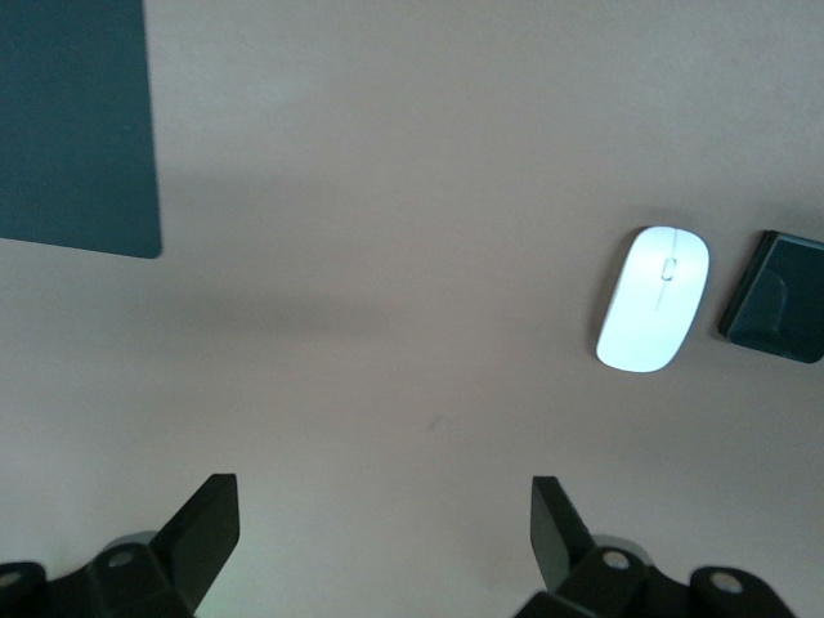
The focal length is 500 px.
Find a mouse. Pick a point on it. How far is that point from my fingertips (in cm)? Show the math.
Where the fingertips would meet: pixel (384, 503), depth ≈ 16.4 cm
Mouse: pixel (659, 289), depth ≈ 34.7 cm
Ahead = object depth - fingertip depth = 34.7 - 16.4 = 18.3 cm
Right of the fingertips ≈ 18.0 cm
Down from the fingertips ≈ -8.0 cm
Straight-line distance = sqrt(ahead^2 + right^2 + down^2) = sqrt(18.3^2 + 18.0^2 + (-8.0)^2) = 26.9 cm
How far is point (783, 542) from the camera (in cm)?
43.4
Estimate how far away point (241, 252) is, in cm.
40.0
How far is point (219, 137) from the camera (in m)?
0.369
